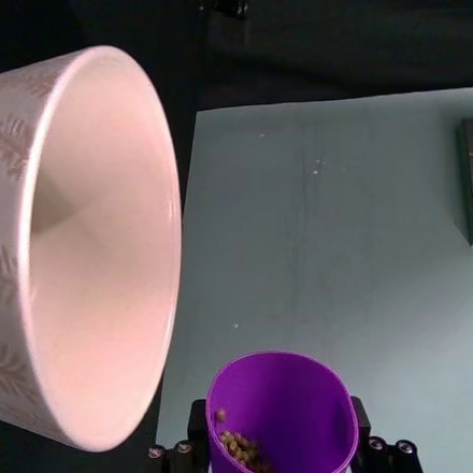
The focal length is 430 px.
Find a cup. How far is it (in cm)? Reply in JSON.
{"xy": [43, 201], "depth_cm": 19.4}
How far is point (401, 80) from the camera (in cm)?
83.1
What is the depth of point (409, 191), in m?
0.83
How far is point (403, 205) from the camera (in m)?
0.82
